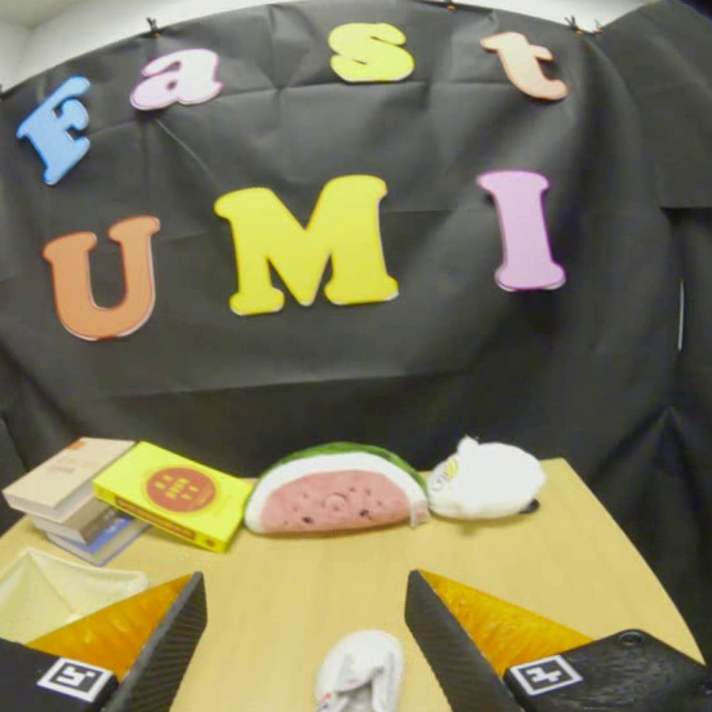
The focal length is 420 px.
(1) To carry something from the yellow book over to the watermelon-slice plush @ (339, 486), which direction in the camera image does the arm travel, left or right?
Solution: Right
(2) If someone behind the camera can't find the white plush @ (484, 486), should I say check to the left or right of the yellow book?
Solution: Right
(3) If you cut out the watermelon-slice plush @ (339, 486) and the white plush @ (484, 486) and pasted them in a row reversing their left-to-right order, which would be leftmost, the watermelon-slice plush @ (339, 486) or the white plush @ (484, 486)?
Solution: The white plush
